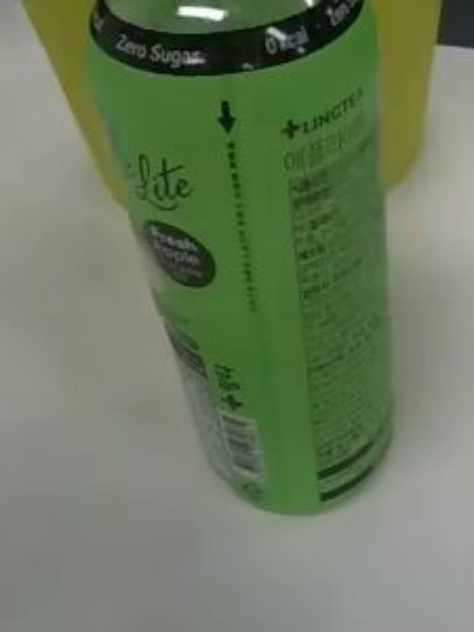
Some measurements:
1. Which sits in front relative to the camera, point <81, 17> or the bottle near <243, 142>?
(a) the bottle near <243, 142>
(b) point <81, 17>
a
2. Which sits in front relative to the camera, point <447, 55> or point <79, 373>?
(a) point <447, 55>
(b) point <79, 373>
b
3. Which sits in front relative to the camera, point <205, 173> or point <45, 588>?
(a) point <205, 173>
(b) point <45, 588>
a
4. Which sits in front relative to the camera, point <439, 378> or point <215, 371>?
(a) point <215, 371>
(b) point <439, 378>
a
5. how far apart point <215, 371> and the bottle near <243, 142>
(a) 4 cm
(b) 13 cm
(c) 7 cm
c
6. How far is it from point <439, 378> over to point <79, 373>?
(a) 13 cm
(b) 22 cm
a
